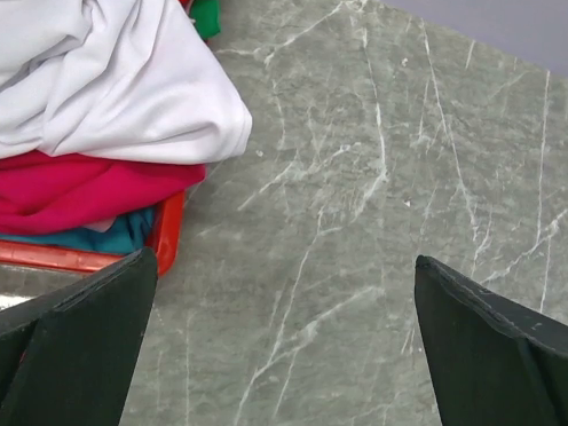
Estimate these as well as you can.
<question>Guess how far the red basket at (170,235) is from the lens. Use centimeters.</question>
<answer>It's roughly 31.9 centimeters from the lens.</answer>
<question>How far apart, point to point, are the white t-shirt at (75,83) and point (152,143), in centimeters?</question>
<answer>5.9 centimeters</answer>
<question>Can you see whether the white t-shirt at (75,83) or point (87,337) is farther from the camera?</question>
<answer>That's the white t-shirt at (75,83).</answer>
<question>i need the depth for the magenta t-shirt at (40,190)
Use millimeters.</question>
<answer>Close to 288 millimeters.</answer>
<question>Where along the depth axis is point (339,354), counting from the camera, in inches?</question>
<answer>Maybe 16.4 inches.</answer>
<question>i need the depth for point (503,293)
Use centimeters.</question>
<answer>That's 50.8 centimeters.</answer>
